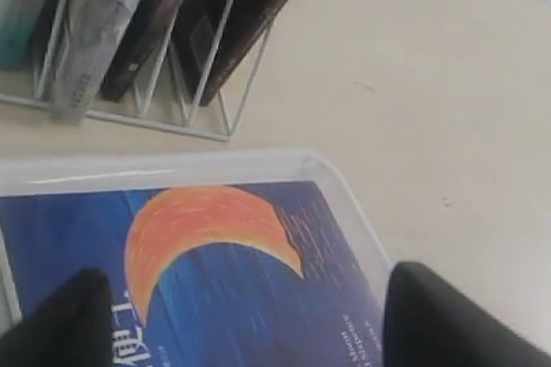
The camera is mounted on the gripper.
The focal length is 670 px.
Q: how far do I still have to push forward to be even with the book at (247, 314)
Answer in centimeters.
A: 20 cm
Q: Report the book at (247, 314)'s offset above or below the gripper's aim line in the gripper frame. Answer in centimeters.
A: down 13 cm
